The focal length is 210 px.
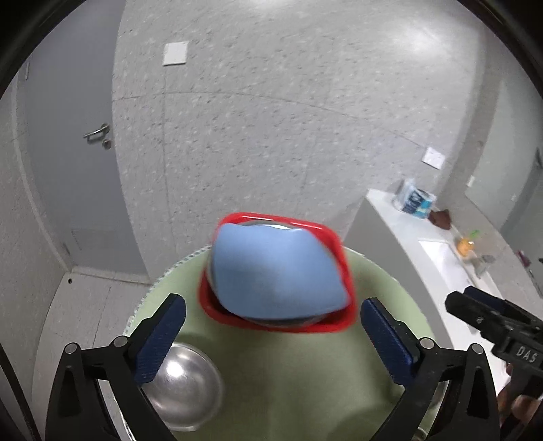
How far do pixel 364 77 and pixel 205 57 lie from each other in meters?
0.517

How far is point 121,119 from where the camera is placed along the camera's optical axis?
516 mm

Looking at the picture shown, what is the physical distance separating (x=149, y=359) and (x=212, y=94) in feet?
2.222

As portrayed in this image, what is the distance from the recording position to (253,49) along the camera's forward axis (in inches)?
17.73

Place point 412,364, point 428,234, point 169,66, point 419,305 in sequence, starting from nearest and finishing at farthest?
point 412,364 < point 169,66 < point 419,305 < point 428,234

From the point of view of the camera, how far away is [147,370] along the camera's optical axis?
63 mm

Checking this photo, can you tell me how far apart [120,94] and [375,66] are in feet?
2.786

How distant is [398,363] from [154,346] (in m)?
0.106

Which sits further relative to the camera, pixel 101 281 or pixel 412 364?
pixel 101 281

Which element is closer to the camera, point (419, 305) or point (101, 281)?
point (419, 305)

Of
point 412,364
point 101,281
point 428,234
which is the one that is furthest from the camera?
point 101,281

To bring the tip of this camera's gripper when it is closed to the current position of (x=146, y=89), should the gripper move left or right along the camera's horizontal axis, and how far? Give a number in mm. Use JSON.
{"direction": "left", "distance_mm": 378}

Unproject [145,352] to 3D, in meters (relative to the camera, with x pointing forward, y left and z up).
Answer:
(0.066, 0.050, -0.049)

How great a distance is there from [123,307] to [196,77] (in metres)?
1.446

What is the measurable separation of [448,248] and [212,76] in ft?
4.213

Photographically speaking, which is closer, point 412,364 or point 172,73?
point 412,364

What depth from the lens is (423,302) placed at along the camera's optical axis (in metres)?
0.589

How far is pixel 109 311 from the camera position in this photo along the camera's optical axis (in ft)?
3.611

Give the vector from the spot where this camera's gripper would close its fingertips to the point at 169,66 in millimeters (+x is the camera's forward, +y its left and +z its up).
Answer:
(311, 297, 528)

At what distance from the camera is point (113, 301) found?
1172 millimetres

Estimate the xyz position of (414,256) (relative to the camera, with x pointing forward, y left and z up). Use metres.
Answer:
(0.706, -0.586, -0.101)

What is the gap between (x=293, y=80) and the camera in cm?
53.6

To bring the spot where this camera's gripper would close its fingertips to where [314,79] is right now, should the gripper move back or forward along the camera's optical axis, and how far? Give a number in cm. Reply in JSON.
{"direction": "forward", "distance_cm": 40.6}

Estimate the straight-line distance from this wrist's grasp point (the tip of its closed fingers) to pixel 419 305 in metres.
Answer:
0.772

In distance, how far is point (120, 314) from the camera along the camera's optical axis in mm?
1124

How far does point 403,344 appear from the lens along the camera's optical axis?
0.067 m

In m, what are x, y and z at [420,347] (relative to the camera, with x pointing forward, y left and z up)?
(0.063, -0.064, -0.049)
